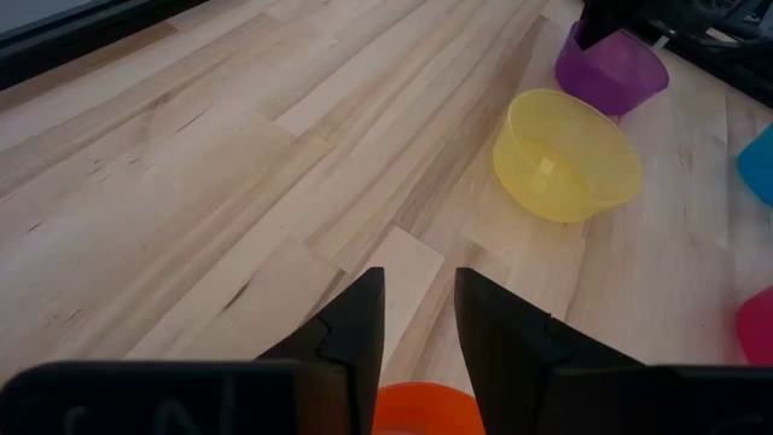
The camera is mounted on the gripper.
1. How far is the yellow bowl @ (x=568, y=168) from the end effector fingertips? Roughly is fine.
About 0.30 metres.
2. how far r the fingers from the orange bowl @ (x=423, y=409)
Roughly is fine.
About 0.13 metres.
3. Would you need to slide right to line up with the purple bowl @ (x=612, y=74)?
Yes.
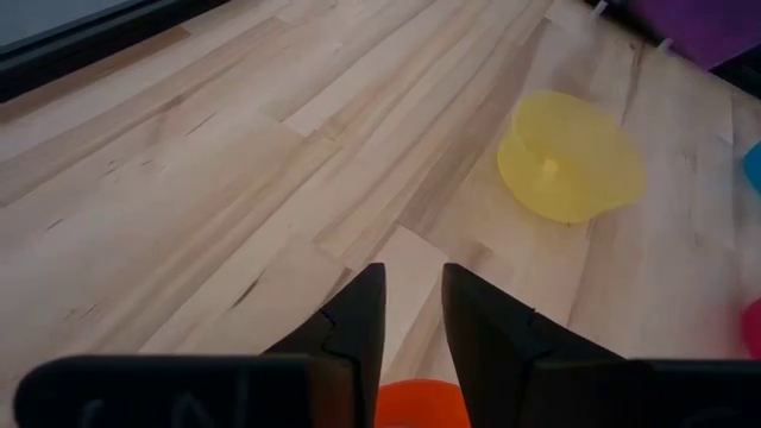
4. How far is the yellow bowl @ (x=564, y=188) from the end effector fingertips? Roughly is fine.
About 0.22 metres.
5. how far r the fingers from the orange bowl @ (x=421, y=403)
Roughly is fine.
About 0.13 metres.
